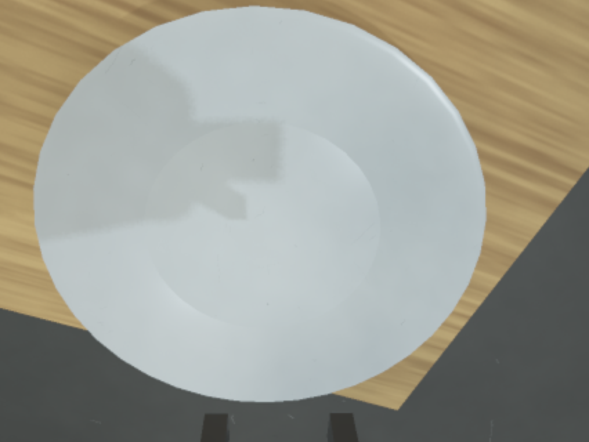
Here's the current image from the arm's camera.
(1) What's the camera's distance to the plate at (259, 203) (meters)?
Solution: 0.200 m
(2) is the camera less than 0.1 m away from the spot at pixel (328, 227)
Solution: No
